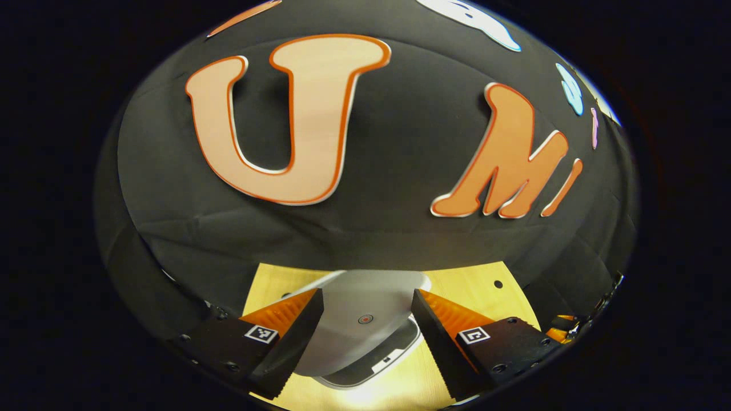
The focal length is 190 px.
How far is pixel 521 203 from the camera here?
35.7 centimetres

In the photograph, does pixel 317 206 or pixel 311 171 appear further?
pixel 317 206

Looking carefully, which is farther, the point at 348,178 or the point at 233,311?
the point at 233,311

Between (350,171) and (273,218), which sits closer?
(350,171)

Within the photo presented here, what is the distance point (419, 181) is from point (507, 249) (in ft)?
2.176

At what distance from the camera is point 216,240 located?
0.360m

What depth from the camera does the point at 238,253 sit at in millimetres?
443

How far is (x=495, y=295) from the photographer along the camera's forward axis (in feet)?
1.880

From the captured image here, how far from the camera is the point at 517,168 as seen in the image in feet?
0.880

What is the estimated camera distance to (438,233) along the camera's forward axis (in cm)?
42.2

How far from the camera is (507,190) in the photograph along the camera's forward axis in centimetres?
31.8

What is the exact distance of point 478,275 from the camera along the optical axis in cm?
67.9

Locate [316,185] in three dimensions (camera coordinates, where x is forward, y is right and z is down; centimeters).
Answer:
(27.3, -7.7, -4.5)

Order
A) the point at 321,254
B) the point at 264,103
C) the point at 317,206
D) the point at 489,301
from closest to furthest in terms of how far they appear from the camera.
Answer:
the point at 264,103, the point at 317,206, the point at 321,254, the point at 489,301

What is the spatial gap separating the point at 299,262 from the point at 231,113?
0.490m

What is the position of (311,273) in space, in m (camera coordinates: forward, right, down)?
(0.608, -0.197, 0.252)

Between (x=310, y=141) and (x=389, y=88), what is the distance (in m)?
0.130

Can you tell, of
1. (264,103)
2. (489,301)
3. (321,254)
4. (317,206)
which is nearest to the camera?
(264,103)

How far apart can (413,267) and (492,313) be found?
1.440 ft

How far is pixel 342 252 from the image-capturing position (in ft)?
1.491

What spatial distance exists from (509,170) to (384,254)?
1.260ft

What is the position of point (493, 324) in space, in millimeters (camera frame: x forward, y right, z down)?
(61, 68, 68)

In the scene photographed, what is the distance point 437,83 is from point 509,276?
0.987 metres
